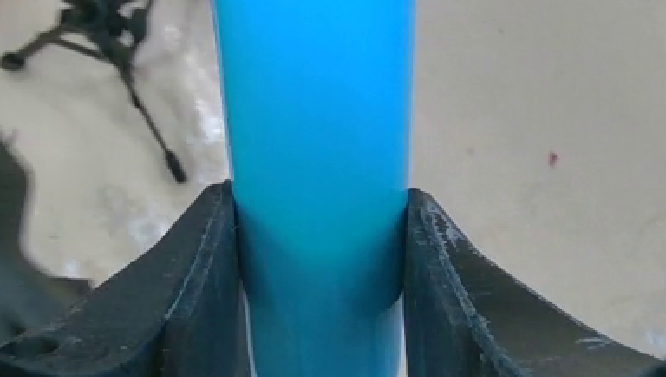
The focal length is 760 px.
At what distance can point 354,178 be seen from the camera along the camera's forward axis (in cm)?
12.1

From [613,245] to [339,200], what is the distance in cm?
43.4

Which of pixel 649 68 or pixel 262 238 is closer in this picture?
pixel 262 238

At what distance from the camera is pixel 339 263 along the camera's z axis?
0.425 feet

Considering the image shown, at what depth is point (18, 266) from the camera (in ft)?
0.700

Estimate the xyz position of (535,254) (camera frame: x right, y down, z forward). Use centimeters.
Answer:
(13.5, 4.3, 51.2)

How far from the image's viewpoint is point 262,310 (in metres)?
0.140

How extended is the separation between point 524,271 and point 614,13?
0.207 m

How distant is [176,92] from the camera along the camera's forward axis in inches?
21.39

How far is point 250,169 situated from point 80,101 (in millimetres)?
457

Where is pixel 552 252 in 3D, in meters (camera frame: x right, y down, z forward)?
(0.147, 0.042, 0.511)

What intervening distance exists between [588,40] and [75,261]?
0.397 m

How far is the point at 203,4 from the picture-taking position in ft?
1.836

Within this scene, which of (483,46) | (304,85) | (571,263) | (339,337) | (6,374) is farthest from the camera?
(483,46)

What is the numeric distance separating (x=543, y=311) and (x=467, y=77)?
0.467 m

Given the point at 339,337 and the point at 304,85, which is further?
the point at 339,337

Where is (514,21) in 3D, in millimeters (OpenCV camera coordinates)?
(135, -124, 551)

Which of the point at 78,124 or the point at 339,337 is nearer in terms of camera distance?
the point at 339,337

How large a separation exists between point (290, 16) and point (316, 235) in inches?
1.51

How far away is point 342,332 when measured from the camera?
13.9 cm

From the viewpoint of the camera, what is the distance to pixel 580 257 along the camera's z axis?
0.510 m

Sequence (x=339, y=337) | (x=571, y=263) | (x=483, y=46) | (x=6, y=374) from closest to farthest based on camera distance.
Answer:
(x=6, y=374) < (x=339, y=337) < (x=571, y=263) < (x=483, y=46)

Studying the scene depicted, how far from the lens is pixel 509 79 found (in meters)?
0.541
